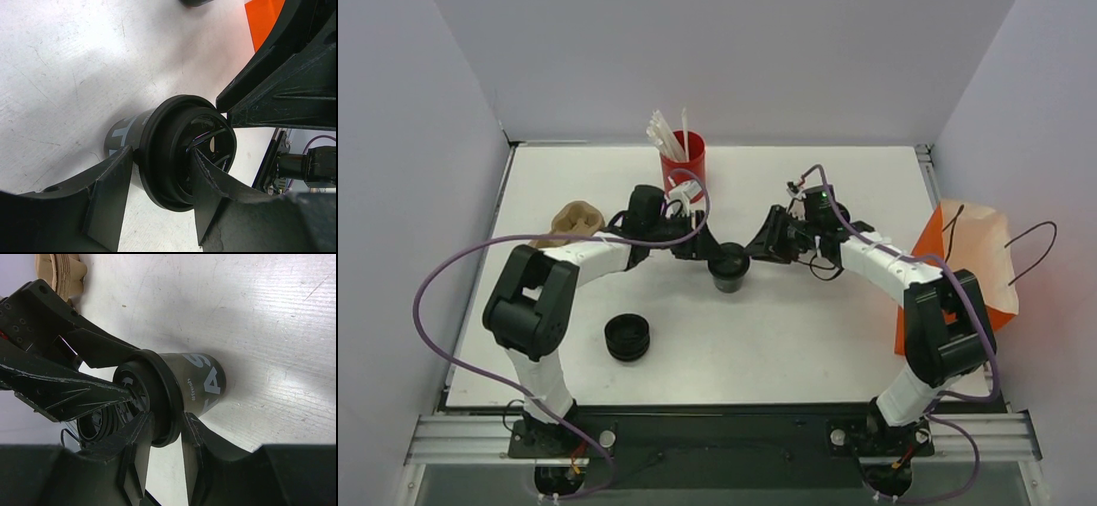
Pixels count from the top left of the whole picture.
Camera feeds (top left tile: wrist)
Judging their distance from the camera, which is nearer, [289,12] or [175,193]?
[175,193]

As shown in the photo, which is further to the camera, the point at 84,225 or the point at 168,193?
the point at 168,193

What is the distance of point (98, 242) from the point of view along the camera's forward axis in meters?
0.081

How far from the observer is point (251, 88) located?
17.5 centimetres

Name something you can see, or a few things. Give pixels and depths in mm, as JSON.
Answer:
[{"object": "cup wall", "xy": [123, 131], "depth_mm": 179}, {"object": "lid", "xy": [173, 142], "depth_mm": 131}]

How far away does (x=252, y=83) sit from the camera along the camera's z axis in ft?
0.565

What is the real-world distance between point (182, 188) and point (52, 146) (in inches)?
4.75

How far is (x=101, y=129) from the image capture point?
21.0cm

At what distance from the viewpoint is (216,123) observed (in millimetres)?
155

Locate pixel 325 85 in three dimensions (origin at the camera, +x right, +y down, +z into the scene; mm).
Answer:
(110, -29, 141)

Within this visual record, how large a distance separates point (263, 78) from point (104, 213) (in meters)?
0.157

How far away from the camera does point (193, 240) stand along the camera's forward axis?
304 millimetres

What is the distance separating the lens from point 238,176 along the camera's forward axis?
0.397 meters

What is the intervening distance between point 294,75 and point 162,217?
216 millimetres

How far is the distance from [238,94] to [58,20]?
0.173 metres

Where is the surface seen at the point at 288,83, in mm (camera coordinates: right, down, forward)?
(83, -30, 139)

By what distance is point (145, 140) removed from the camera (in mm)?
136
